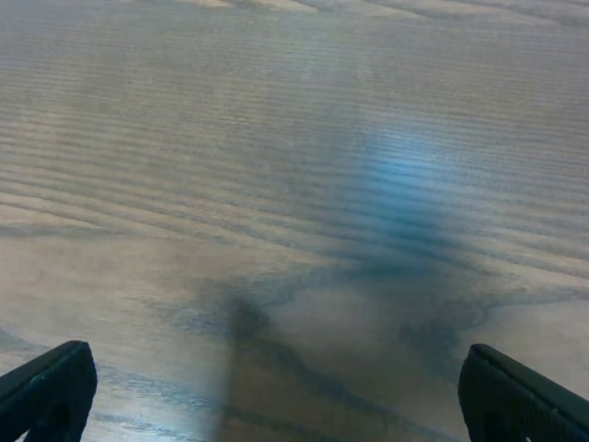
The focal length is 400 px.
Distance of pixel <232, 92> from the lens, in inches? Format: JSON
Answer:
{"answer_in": 9.7}
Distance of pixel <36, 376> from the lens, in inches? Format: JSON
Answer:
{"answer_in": 2.8}
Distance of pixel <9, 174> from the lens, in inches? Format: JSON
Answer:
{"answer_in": 8.7}
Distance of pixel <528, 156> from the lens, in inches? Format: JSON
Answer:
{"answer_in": 8.8}
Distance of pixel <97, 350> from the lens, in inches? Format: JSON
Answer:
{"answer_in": 7.1}
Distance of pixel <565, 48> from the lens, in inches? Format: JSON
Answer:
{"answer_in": 10.2}
